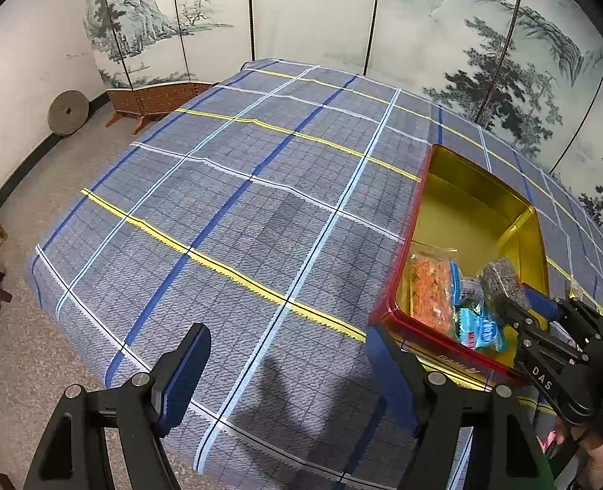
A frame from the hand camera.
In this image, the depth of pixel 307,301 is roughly 0.20 m.
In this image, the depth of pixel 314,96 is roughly 0.41 m.
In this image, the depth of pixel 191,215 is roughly 0.25 m.
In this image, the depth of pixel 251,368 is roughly 0.17 m.
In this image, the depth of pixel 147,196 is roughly 0.26 m.
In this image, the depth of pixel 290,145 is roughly 0.32 m.
